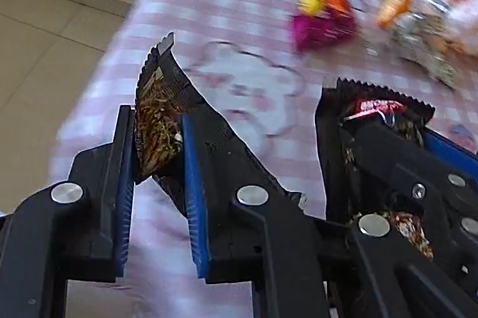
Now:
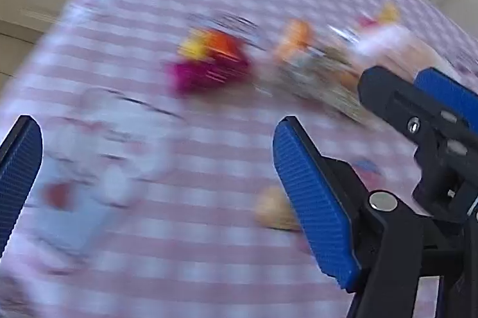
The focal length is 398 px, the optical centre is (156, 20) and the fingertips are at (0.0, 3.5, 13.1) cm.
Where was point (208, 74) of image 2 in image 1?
[325, 30]
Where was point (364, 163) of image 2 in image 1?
[459, 129]
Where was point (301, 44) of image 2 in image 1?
[402, 8]
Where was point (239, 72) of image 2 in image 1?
[351, 31]
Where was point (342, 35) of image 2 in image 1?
[434, 4]
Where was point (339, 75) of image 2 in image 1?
[437, 41]
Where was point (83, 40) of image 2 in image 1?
out of view
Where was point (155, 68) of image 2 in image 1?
[268, 23]
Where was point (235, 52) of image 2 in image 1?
[347, 10]
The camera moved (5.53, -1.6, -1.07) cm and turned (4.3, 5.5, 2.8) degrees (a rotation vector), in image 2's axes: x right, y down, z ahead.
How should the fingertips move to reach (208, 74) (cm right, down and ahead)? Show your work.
Same point in image 1: (325, 30)
Lens distortion: too large to triangulate
Estimated depth ≈ 27.8 cm
Right of the camera = (x - centre x) * depth / focal length = (208 - 156) * 27.8 / 398 = 3.6 cm
Down from the camera = (y - centre y) * depth / focal length = (74 - 20) * 27.8 / 398 = 3.8 cm
From the fingertips = (right, down, depth) - fingertips = (3.6, 3.8, 27.8) - (0.0, 3.5, 13.1) = (3.6, 0.3, 14.7) cm
Between the fingers? no
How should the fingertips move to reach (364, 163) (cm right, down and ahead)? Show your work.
Same point in image 1: (459, 129)
Lens distortion: too large to triangulate
Estimated depth ≈ 24.4 cm
Right of the camera ≈ 14.9 cm
Down from the camera ≈ 10.3 cm
From the fingertips = (right, down, depth) - fingertips = (14.9, 10.3, 24.4) - (0.0, 3.5, 13.1) = (14.9, 6.8, 11.3) cm
Between the fingers? no
